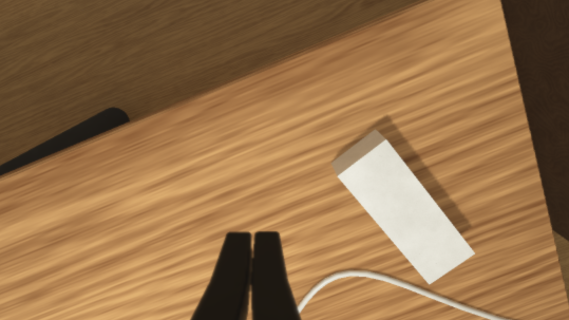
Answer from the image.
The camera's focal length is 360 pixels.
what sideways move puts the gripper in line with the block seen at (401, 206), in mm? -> right: 123 mm
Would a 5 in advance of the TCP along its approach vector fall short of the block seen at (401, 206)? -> yes
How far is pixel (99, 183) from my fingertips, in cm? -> 25.9 cm
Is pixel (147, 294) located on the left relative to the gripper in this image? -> yes
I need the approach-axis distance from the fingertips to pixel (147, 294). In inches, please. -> 7.8 in
